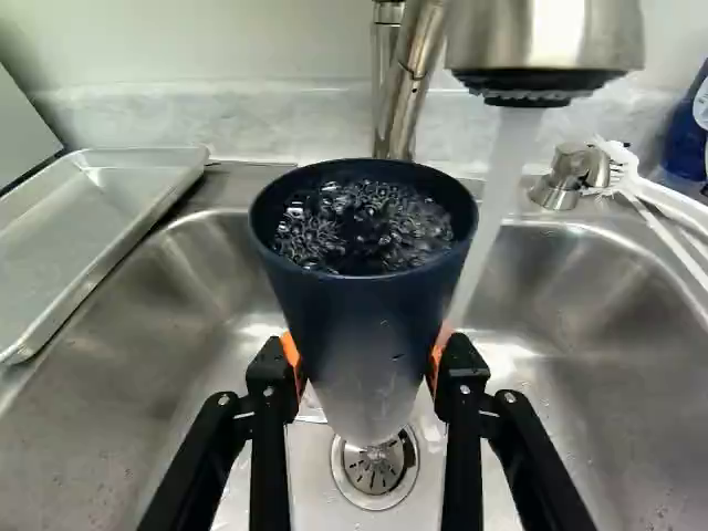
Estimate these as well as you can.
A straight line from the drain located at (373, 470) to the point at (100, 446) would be 11 in long.
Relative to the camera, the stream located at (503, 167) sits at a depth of 4 in.
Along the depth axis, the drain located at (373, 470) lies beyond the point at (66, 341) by 4 in.
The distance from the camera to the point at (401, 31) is 7 in.
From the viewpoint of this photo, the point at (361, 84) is 13 in away.
